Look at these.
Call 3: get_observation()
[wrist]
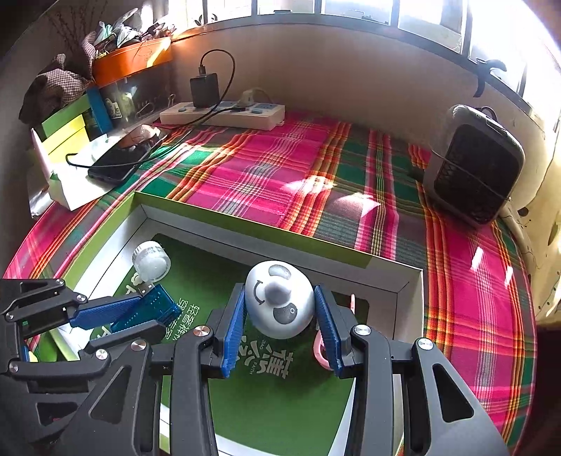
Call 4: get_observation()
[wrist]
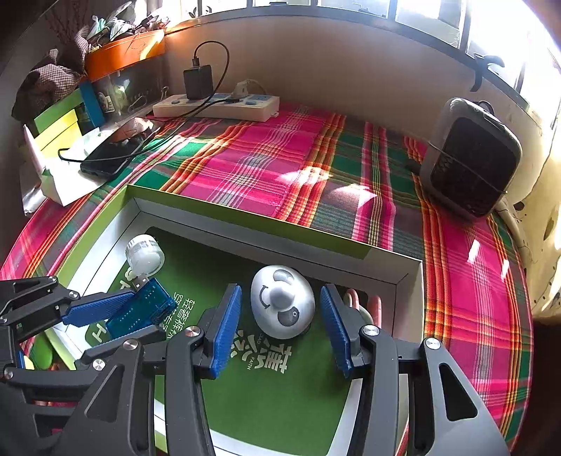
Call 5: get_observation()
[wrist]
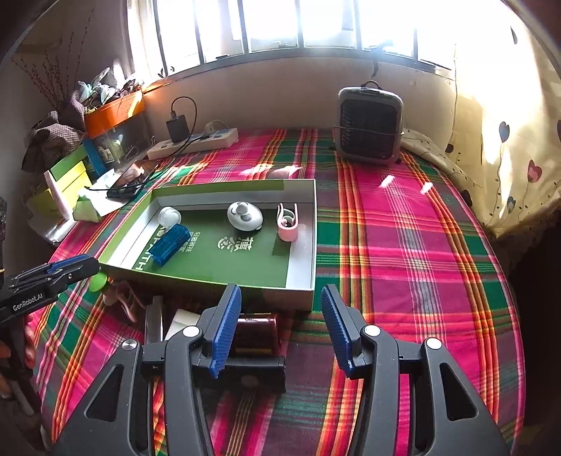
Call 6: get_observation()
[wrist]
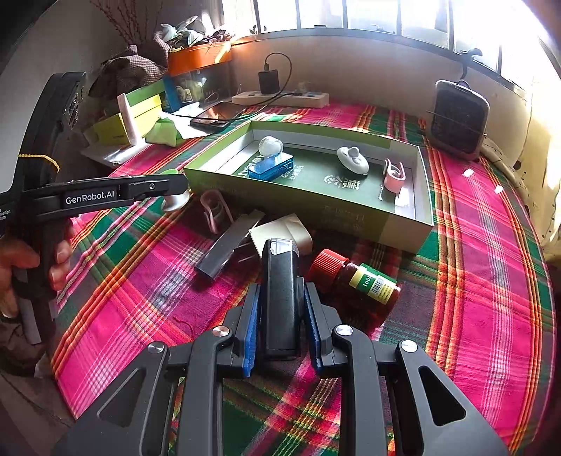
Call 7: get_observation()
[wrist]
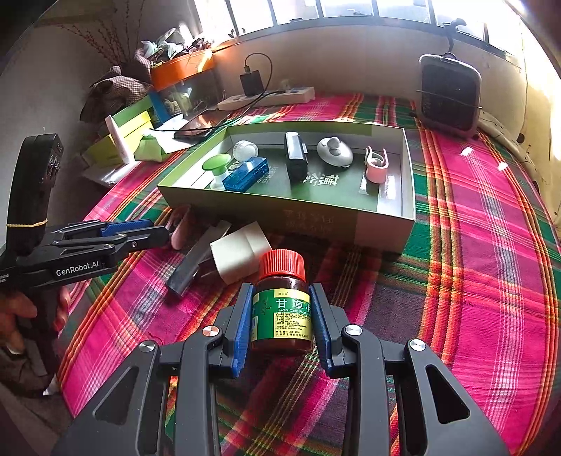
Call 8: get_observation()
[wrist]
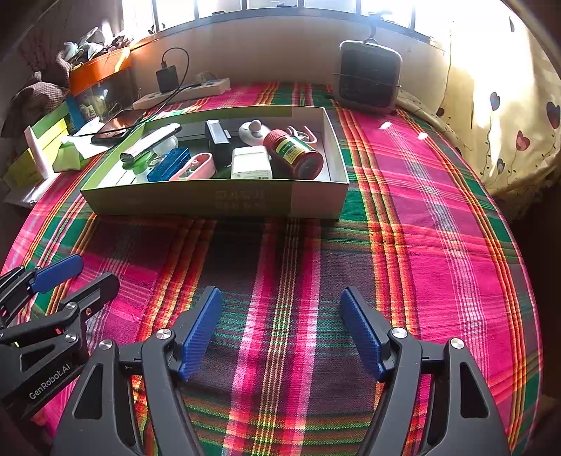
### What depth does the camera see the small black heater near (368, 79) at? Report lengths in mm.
268

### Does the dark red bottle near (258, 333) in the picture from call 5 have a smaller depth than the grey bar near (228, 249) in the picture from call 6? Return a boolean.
true

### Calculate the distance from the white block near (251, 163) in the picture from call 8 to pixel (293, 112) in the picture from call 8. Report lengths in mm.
110

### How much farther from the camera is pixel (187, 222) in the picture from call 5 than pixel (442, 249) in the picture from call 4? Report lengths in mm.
98

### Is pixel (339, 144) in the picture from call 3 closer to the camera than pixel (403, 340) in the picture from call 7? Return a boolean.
false

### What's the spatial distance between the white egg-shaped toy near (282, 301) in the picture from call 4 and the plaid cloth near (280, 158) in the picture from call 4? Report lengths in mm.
178

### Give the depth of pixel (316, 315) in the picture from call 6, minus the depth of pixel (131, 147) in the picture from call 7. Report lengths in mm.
-383

